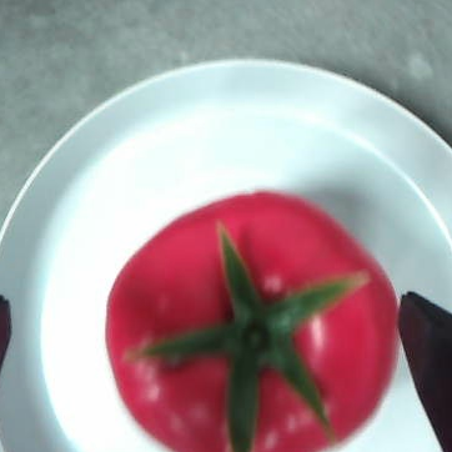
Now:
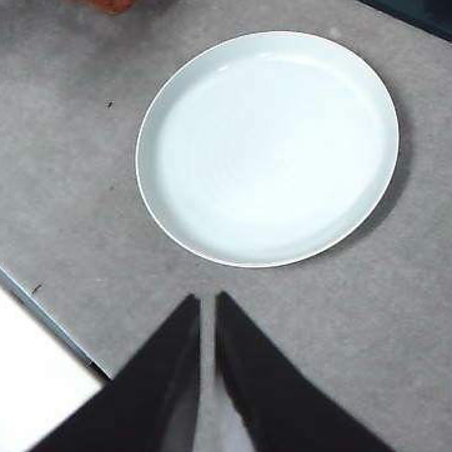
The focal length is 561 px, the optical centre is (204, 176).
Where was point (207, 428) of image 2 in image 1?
out of view
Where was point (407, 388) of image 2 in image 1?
out of view
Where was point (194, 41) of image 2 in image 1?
[129, 33]
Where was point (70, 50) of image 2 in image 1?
out of view
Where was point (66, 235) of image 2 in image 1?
out of view
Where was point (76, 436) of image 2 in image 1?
on the gripper
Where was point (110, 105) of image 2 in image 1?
out of view
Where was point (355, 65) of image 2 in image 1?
out of view
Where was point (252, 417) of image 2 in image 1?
on the gripper
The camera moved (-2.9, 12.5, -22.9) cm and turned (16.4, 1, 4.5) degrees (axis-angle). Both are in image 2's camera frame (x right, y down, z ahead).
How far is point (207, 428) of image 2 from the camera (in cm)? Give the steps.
In image 1: out of view, so can't triangulate
Depth by eye ≈ 34.4 cm
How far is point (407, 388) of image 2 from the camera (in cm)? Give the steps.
In image 1: out of view, so can't triangulate
Depth by eye ≈ 32.4 cm
